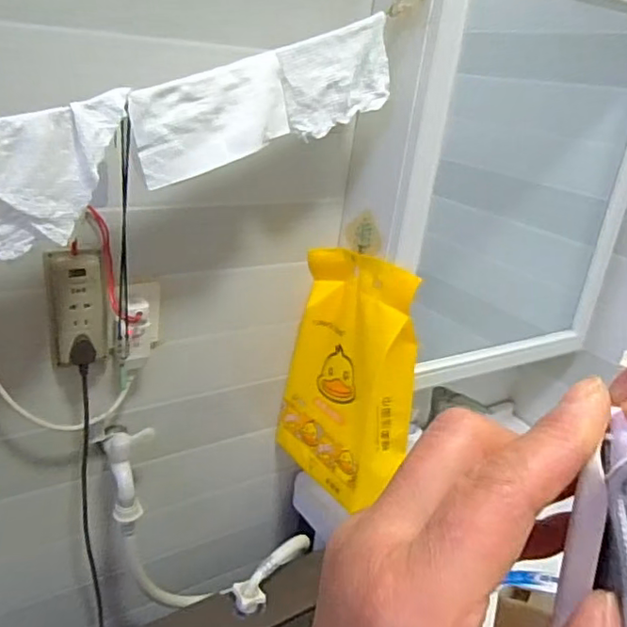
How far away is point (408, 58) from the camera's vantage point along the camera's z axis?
2.397ft

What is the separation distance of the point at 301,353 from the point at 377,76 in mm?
440

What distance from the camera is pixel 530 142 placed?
1.227 meters

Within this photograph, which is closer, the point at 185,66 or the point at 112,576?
the point at 185,66

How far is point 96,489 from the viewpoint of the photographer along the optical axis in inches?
32.54

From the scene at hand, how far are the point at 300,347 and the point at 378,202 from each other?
273 millimetres

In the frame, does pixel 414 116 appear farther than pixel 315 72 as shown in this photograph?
Yes

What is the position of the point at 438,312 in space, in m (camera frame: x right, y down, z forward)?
(0.317, -0.011, 1.540)

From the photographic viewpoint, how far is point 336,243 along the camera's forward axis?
90.3cm

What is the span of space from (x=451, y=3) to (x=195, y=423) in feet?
2.264

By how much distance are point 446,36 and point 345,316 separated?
0.414 m

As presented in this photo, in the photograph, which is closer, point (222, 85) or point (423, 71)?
point (222, 85)

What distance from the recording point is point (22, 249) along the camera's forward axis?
51.7 cm

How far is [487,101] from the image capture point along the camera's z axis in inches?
47.75

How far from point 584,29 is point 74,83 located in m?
0.888

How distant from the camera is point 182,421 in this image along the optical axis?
893mm

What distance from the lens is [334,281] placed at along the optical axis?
0.895 metres

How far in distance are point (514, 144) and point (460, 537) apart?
123.4 centimetres

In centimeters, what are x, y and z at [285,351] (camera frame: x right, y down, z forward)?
(-5.1, 5.9, 95.2)

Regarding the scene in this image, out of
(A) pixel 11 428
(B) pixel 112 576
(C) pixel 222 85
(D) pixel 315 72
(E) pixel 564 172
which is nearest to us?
(C) pixel 222 85

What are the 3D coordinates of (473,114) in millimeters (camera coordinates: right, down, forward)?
(337, -433, 1242)

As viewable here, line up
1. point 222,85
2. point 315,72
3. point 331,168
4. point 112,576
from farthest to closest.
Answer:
point 112,576 > point 331,168 > point 315,72 > point 222,85

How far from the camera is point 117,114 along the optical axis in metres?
0.524
